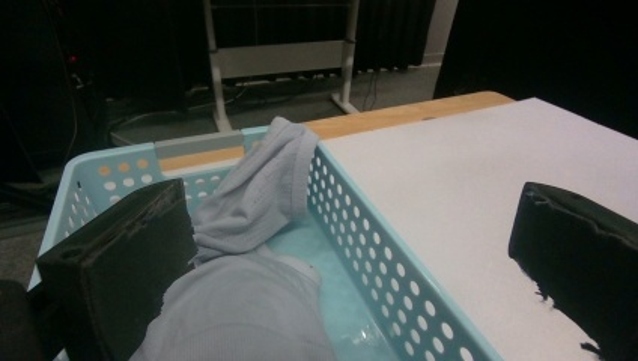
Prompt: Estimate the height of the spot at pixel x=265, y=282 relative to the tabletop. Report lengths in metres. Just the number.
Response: 0.069

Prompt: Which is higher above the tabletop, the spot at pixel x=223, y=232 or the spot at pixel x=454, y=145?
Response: spot at pixel x=223, y=232

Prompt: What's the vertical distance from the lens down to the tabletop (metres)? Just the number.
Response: 0.244

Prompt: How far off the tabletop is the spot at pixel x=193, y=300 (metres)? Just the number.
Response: 0.074

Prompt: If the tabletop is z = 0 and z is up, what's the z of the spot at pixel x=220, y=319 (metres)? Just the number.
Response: 0.077

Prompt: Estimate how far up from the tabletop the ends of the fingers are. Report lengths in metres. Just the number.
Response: 0.170

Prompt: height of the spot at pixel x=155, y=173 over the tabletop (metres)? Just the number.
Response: 0.059

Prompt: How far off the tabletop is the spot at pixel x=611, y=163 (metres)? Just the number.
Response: 0.000

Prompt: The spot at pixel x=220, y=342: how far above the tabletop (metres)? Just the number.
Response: 0.077

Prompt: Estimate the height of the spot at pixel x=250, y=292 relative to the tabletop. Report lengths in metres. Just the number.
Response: 0.074

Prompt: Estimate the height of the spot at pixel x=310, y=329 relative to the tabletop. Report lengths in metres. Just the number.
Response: 0.055

